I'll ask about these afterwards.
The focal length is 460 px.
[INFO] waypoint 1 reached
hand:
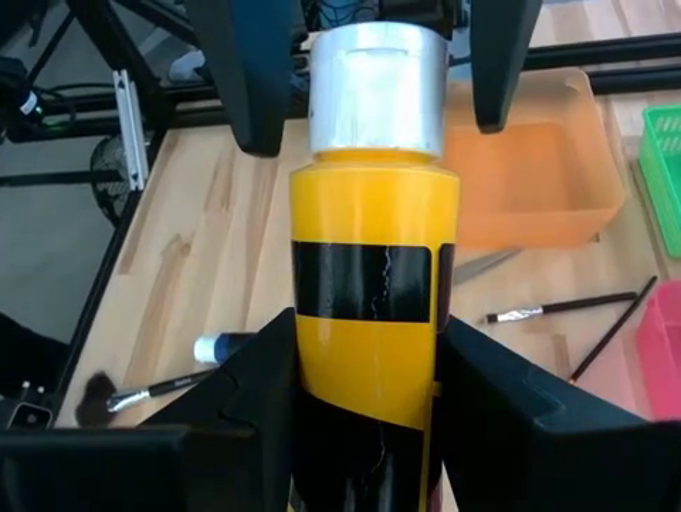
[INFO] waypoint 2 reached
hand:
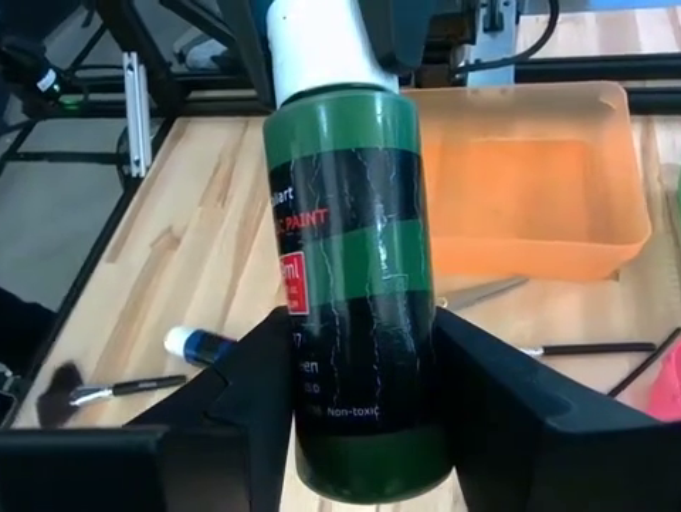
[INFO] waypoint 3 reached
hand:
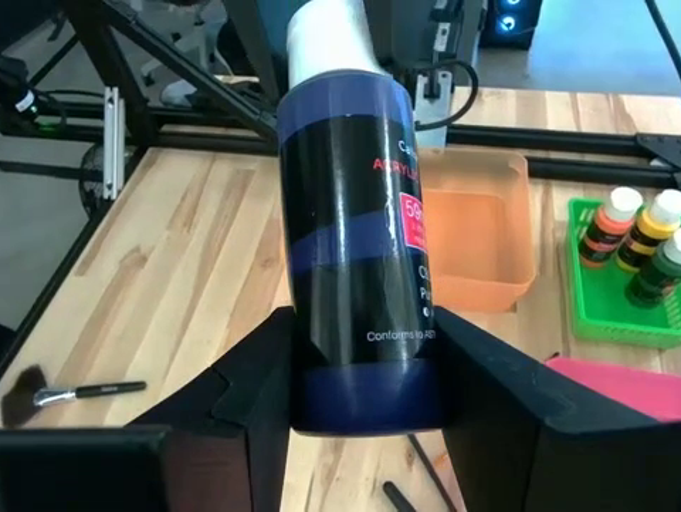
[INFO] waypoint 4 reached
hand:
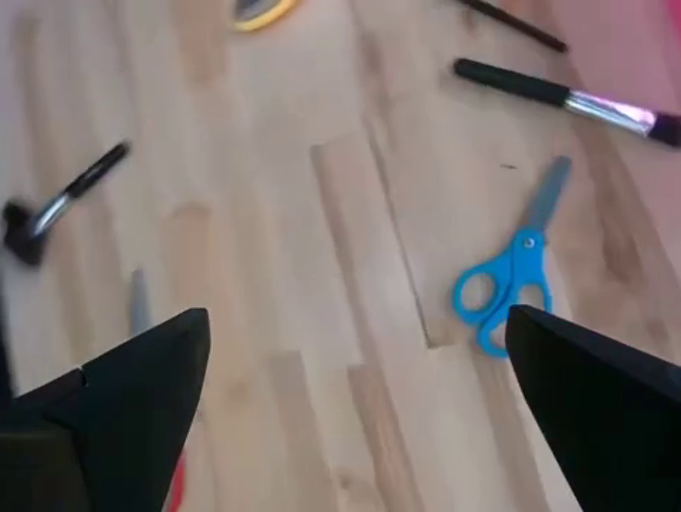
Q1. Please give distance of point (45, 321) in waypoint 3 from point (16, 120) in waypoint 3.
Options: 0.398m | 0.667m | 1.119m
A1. 0.398m

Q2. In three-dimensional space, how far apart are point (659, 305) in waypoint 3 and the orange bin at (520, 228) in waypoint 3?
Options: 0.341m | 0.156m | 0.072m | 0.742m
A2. 0.156m

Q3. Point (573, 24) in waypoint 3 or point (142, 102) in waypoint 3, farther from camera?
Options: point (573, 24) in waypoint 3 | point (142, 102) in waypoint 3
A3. point (573, 24) in waypoint 3

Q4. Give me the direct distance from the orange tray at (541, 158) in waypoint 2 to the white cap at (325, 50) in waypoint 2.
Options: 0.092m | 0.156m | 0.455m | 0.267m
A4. 0.455m

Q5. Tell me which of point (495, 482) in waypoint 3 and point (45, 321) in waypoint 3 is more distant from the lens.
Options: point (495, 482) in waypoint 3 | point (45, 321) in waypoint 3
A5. point (45, 321) in waypoint 3

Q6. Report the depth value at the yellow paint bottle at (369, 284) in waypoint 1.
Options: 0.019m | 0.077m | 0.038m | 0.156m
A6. 0.077m

